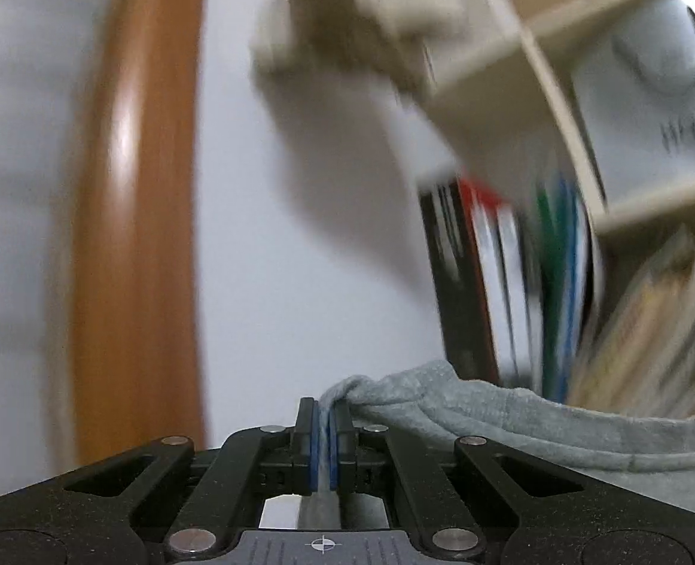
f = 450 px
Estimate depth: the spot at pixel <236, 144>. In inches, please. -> The spot at pixel <236, 144> sits about 15.5 in away.
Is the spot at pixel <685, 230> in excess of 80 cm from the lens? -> No
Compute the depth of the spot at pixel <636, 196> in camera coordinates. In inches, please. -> About 16.6 in.
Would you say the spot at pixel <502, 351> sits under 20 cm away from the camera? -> No
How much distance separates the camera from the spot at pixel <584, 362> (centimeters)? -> That's 46.3 cm.
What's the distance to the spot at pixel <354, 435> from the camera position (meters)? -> Its depth is about 0.107 m.
